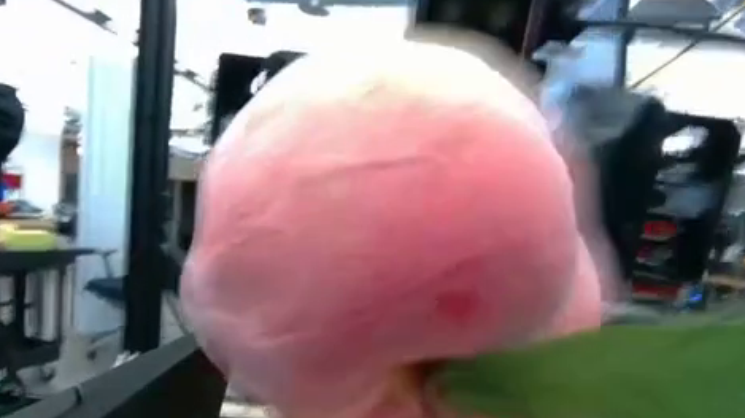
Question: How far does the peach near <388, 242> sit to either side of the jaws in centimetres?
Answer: Left 0.8cm

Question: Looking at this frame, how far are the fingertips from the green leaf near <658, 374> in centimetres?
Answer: 4.7cm

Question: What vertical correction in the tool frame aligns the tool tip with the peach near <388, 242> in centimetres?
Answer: Up 3.3cm

